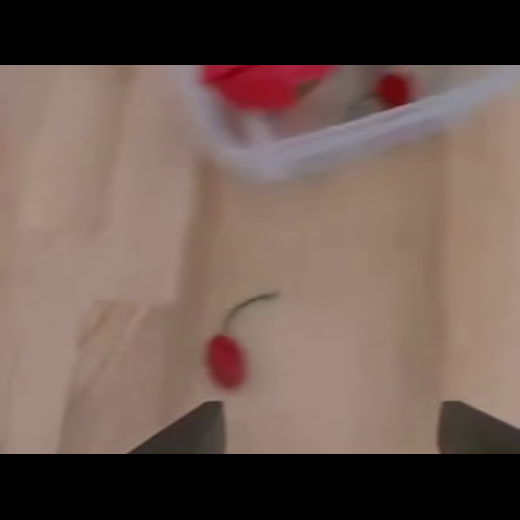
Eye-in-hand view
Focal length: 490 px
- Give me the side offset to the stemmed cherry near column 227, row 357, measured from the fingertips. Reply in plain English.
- The left-right offset of the stemmed cherry near column 227, row 357 with respect to the end effector is 4.1 cm left.
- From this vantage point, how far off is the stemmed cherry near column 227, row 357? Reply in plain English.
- The stemmed cherry near column 227, row 357 appears at a camera distance of 23.0 cm.
